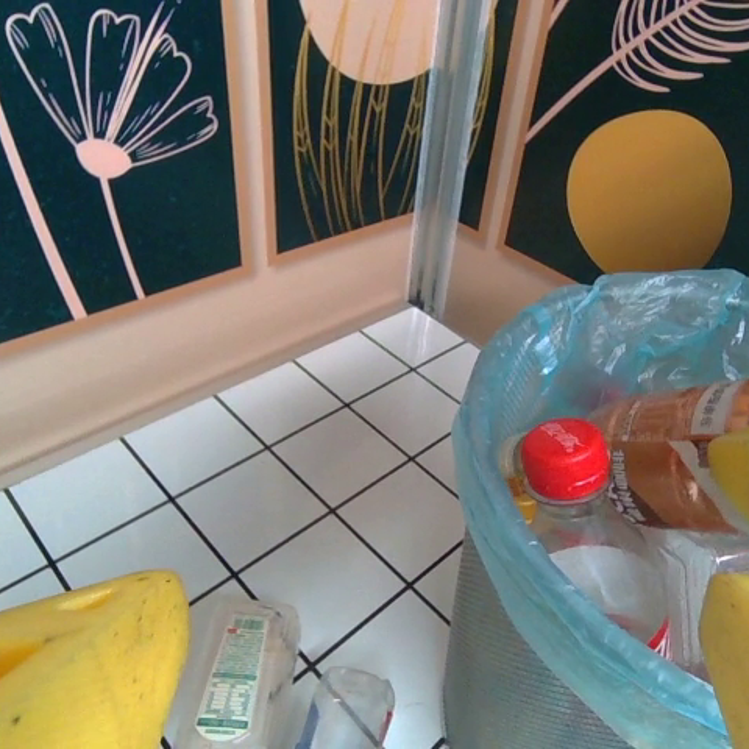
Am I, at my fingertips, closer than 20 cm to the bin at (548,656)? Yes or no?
yes

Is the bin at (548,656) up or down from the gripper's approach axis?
down

